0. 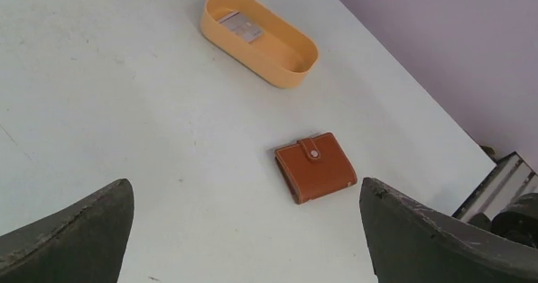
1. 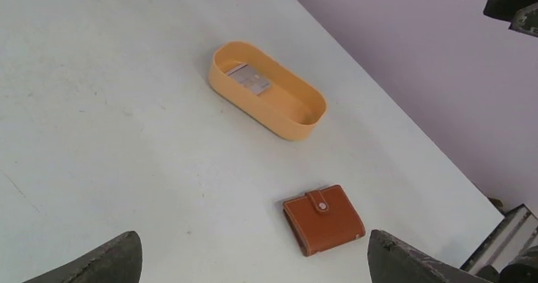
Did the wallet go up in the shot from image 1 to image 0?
yes
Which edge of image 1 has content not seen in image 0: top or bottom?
top
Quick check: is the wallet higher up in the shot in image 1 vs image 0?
no
